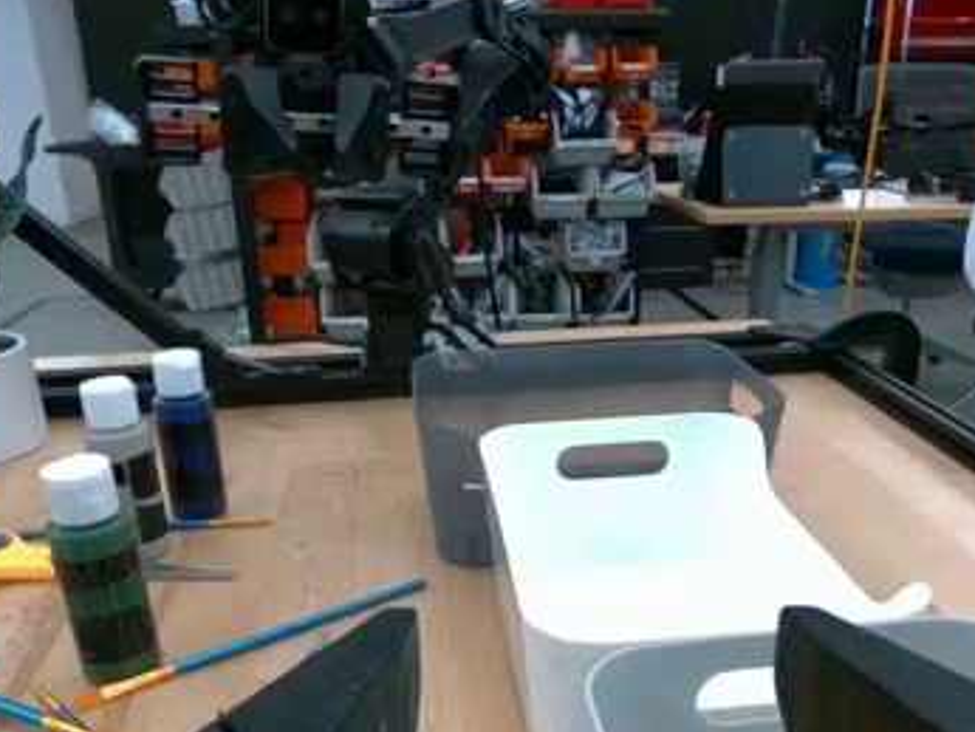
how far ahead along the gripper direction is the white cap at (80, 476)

24.6cm

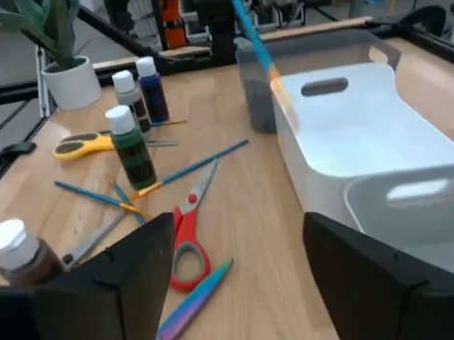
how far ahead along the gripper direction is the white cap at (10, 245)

6.6cm

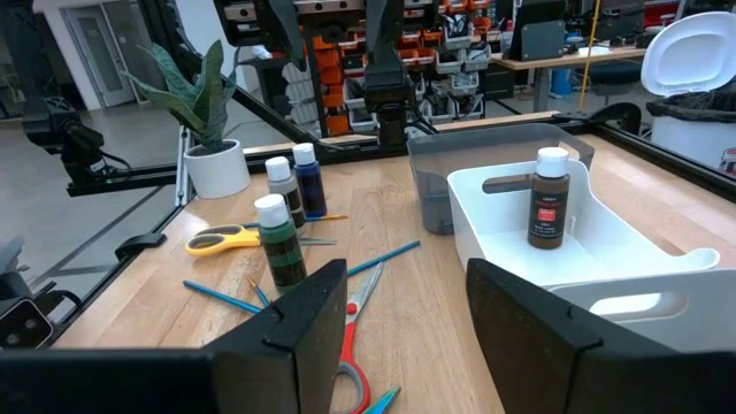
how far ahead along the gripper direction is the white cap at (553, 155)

24.2cm

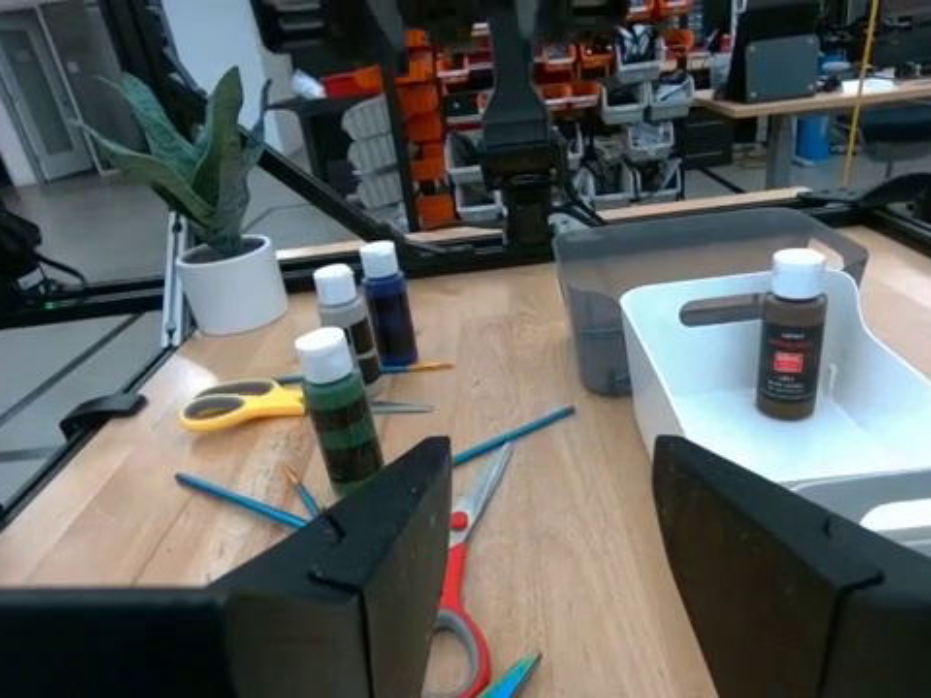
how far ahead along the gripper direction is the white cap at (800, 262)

24.2cm

